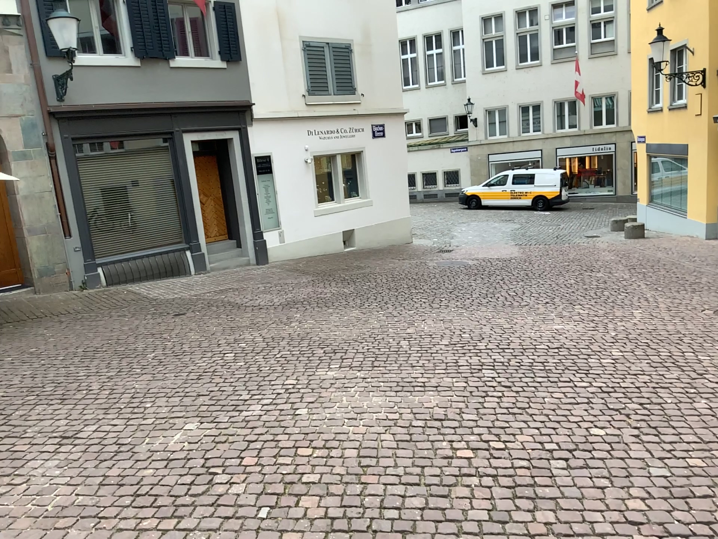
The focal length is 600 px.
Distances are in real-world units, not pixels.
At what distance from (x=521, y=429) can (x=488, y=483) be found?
761mm

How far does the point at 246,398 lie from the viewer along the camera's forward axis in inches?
176

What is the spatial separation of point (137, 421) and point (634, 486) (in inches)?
123

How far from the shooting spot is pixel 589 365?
16.4ft

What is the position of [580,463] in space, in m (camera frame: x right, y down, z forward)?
(1.24, 1.05, 3.26)

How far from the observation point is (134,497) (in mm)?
3043

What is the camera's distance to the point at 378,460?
132 inches

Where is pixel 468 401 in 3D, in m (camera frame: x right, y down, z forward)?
(0.82, 0.94, 4.25)

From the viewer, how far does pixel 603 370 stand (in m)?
4.84

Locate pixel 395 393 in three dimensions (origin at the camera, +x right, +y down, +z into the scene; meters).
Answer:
(0.32, 0.92, 4.46)

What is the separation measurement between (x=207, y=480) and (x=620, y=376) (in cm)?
325

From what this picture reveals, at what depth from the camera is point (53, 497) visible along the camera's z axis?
306 cm

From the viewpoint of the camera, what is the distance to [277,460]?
340 centimetres

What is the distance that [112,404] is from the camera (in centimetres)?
453

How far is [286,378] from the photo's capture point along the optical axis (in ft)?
16.1
